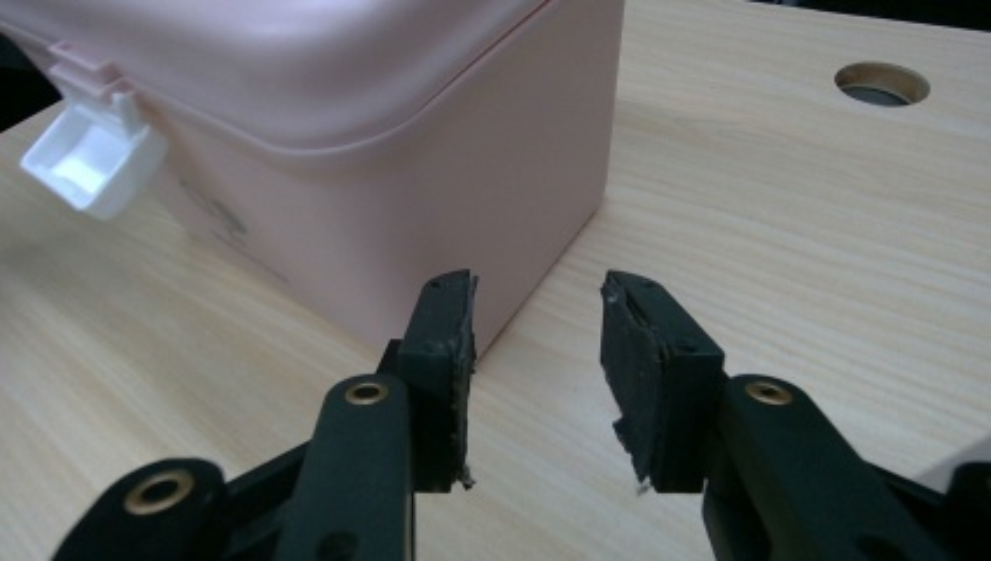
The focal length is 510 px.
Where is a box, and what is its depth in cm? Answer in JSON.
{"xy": [365, 139], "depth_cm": 11.2}
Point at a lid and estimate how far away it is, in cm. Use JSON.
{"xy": [312, 73], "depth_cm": 10.2}
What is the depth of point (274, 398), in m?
0.218
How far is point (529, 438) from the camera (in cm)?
19.6
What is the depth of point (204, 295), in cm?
26.0
